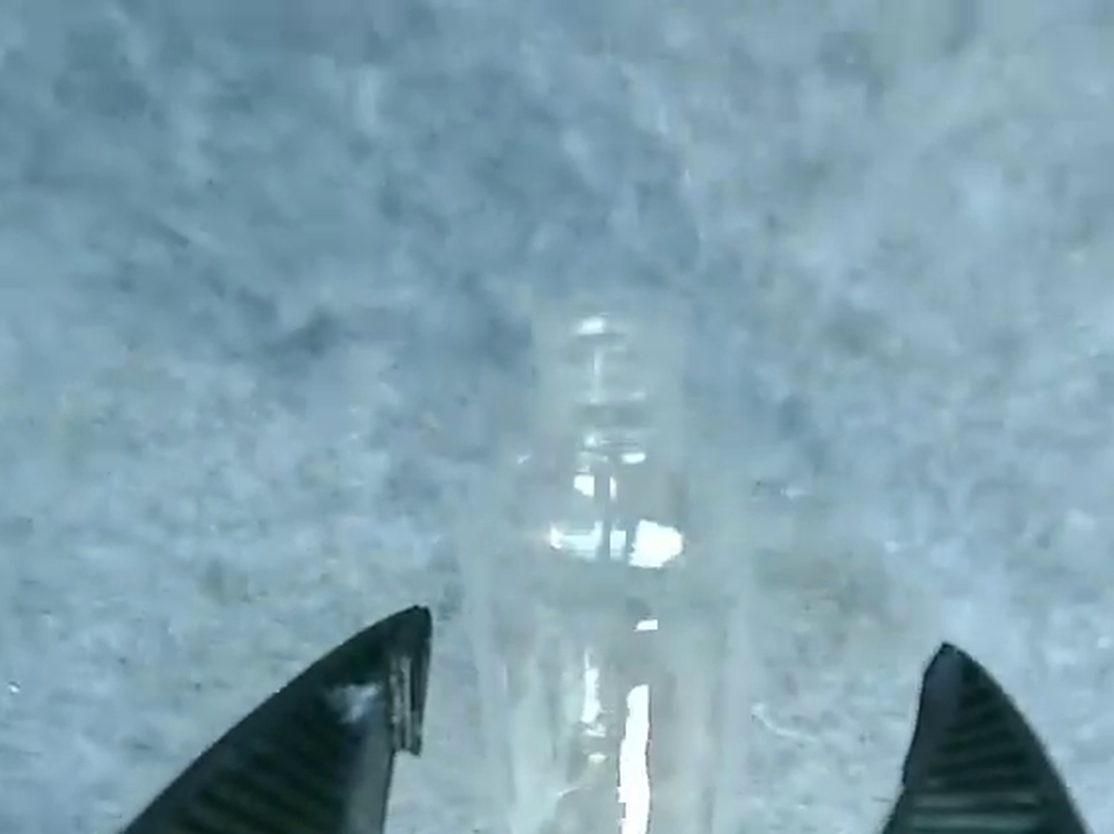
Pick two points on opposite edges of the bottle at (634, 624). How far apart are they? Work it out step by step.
True span ~ 4.6 cm
Endpoints: (474, 648), (730, 610)
Apparent span = sqrt((730 - 474)**2 + (648 - 610)**2) = 259 px
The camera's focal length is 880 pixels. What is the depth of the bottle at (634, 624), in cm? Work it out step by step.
Depth = focal length * true span / apparent span = 880 * 4.6 / 259 = 15.6 cm
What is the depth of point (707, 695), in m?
0.160
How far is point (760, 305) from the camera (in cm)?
12.5
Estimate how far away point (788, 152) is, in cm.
11.4
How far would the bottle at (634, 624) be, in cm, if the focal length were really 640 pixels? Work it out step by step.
Depth = focal length * true span / apparent span = 640 * 4.6 / 259 = 11.4 cm
